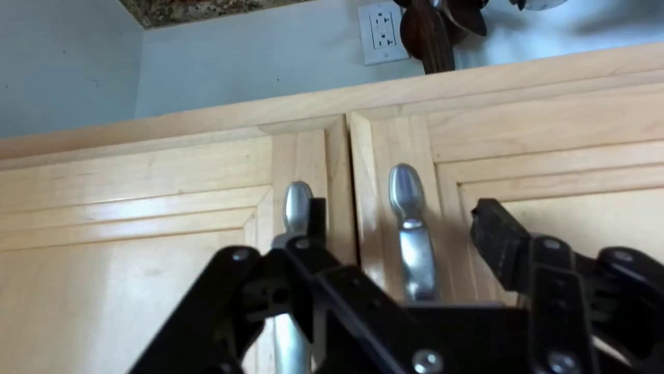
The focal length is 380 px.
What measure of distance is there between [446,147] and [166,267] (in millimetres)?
152

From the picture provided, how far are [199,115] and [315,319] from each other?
0.172m

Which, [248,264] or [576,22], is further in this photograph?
[576,22]

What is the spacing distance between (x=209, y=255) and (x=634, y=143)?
0.688 ft

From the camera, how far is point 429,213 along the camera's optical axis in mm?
167

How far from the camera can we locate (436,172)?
6.85 inches

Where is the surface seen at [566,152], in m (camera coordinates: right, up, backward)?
(0.106, 0.016, -0.174)

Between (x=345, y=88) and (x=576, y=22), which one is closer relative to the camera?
(x=345, y=88)

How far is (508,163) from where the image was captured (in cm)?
17.4

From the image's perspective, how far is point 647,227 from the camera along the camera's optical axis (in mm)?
165

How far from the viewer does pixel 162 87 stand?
63.9 centimetres

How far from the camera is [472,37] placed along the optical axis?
0.569m

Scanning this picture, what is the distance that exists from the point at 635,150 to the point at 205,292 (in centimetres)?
19.2

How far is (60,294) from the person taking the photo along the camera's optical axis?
0.660 ft

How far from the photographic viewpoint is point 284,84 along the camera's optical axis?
602mm

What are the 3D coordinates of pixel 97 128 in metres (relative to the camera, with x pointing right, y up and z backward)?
(-0.153, 0.039, -0.247)

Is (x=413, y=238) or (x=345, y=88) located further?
(x=345, y=88)
